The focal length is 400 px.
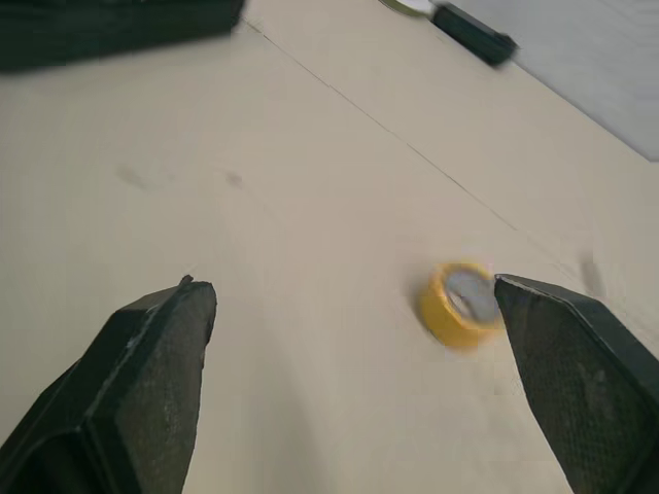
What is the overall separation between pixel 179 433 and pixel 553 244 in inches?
12.08

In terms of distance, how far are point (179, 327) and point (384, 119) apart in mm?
285

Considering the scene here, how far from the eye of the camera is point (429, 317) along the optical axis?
20.3 cm

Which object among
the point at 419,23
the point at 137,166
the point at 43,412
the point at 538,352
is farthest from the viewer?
the point at 419,23

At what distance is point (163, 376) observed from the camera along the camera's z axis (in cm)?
6.6

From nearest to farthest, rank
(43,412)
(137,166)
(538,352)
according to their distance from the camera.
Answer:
1. (43,412)
2. (538,352)
3. (137,166)

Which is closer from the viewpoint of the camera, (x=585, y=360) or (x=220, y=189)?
(x=585, y=360)

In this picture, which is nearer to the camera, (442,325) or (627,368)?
(627,368)

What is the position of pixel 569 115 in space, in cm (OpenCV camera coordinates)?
(31.3, -17.4, 52.6)

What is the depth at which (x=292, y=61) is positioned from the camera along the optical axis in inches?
12.77

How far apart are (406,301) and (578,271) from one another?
16.8cm

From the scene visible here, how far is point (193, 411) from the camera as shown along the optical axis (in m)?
0.080

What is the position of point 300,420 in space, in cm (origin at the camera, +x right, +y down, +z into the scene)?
(-1.1, 6.2, 14.7)

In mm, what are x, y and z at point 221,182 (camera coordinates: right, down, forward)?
(-57, -34, 210)

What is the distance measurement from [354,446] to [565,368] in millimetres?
100

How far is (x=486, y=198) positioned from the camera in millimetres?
311

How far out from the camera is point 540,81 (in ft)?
1.876

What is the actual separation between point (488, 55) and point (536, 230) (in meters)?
0.328

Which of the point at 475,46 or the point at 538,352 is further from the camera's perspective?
the point at 475,46

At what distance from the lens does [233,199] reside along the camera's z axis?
8.13 inches

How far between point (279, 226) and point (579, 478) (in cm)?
16.3

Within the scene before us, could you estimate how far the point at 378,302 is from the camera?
20.1 centimetres

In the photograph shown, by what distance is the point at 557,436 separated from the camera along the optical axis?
0.074m
